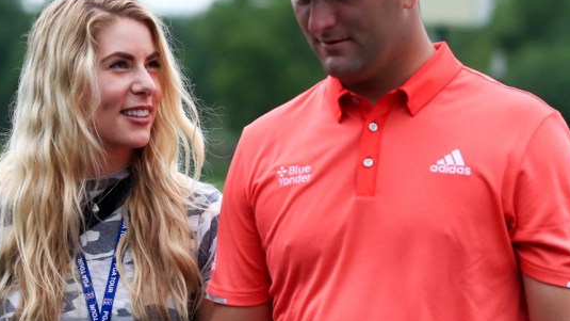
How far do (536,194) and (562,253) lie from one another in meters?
0.15

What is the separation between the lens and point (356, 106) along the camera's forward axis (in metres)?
6.56

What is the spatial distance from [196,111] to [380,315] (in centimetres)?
259

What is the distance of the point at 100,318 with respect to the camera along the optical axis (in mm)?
7509

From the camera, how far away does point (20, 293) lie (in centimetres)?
757

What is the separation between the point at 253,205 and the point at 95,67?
119 centimetres

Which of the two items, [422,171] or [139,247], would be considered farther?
[139,247]

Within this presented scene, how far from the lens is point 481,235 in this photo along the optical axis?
6016 millimetres

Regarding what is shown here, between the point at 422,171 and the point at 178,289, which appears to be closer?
the point at 422,171

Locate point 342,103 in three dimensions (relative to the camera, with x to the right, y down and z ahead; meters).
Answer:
(0.15, -0.15, 6.59)

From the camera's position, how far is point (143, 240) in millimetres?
7791

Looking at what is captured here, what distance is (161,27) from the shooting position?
8209 mm

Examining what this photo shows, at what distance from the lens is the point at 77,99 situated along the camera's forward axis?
783 centimetres

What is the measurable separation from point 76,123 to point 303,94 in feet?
3.36

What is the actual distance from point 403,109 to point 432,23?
11.1m

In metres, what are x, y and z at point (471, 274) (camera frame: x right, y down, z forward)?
(0.45, 0.27, 6.05)

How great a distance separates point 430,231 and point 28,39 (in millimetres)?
2745

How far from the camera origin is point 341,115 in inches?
259

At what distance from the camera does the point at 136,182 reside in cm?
806

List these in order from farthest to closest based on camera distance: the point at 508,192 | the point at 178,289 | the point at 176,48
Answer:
1. the point at 176,48
2. the point at 178,289
3. the point at 508,192

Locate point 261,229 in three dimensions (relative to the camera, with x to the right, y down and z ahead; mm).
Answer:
(-62, 185, 6709)

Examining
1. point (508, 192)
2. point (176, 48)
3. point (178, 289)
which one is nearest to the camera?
point (508, 192)

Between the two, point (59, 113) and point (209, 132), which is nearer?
point (59, 113)
